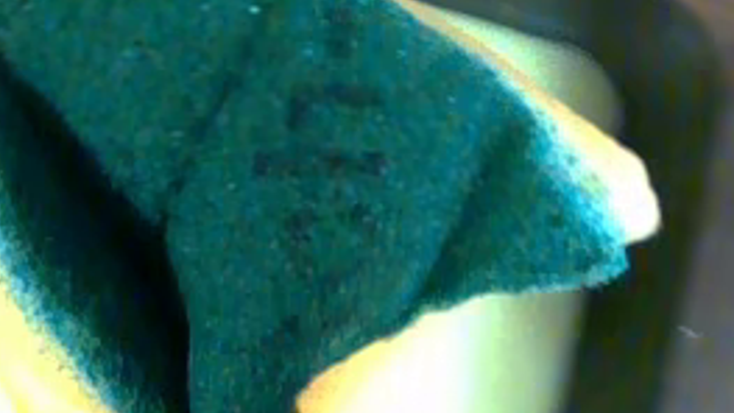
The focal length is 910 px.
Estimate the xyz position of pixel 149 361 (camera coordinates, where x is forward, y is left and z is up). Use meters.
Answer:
(0.083, 0.020, -0.014)

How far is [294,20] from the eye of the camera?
3.50 inches

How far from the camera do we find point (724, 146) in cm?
27.5

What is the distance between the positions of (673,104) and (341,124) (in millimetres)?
183

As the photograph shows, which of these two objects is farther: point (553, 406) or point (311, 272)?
point (553, 406)

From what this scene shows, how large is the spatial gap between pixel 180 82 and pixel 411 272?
0.029m

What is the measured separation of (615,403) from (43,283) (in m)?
0.194

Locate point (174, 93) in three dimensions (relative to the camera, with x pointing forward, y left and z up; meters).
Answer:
(0.087, 0.019, 0.011)

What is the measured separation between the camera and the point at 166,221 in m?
0.086

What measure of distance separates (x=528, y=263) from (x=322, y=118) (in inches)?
0.97

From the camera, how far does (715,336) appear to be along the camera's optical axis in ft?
0.882

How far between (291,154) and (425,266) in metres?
0.017

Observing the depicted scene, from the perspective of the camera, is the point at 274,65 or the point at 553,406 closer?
the point at 274,65

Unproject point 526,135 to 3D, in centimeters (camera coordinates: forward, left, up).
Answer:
(9.3, -1.5, 0.7)

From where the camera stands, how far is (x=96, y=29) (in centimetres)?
8.7

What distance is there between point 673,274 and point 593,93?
0.054m

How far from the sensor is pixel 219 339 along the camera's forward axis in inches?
3.27

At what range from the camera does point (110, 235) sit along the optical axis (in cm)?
8.6

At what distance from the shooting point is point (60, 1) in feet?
0.285

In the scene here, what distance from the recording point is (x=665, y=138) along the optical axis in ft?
0.834
